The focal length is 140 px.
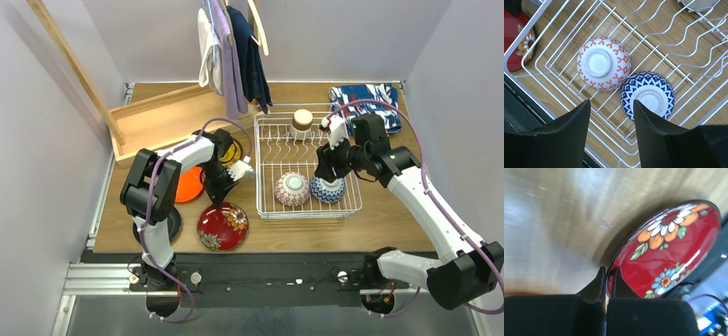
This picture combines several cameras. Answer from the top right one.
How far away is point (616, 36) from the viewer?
0.318m

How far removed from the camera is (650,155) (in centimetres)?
7.8

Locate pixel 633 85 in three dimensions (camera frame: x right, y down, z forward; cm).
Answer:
(3.0, 0.2, 25.7)

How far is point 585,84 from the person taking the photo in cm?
32.7

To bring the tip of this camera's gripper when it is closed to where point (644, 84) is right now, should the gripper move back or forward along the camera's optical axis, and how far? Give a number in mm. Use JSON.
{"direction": "forward", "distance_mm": 101}

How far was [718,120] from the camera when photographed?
305mm

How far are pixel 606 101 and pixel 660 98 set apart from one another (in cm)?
13.3

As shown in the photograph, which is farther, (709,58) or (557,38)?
(557,38)

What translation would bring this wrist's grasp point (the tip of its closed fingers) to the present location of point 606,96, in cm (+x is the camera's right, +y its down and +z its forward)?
(-2.0, 0.8, 18.2)

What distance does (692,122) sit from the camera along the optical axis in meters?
0.312

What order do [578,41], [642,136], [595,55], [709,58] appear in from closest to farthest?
1. [642,136]
2. [595,55]
3. [709,58]
4. [578,41]

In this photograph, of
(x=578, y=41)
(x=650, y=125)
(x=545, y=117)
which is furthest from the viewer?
(x=545, y=117)

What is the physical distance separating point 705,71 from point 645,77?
15.0cm

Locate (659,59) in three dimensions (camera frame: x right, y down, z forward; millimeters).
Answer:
(96, -56, 311)

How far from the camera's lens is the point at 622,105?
27.2cm

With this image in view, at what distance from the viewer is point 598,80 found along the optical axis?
0.251 metres

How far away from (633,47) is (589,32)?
0.109 metres

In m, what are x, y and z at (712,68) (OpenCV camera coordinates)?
(0.209, -0.035, 0.299)

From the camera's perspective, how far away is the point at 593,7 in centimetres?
32.0

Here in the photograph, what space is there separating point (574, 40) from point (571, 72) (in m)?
0.077

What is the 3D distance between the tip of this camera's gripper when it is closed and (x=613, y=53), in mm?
117

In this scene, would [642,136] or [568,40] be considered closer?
[642,136]

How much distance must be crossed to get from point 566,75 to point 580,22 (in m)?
0.130

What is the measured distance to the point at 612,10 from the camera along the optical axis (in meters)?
0.309

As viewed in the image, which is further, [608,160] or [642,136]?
[608,160]

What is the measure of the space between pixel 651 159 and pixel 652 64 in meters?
0.260

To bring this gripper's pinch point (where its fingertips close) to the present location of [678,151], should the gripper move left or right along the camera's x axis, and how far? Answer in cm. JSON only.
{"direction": "right", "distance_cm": 2.8}
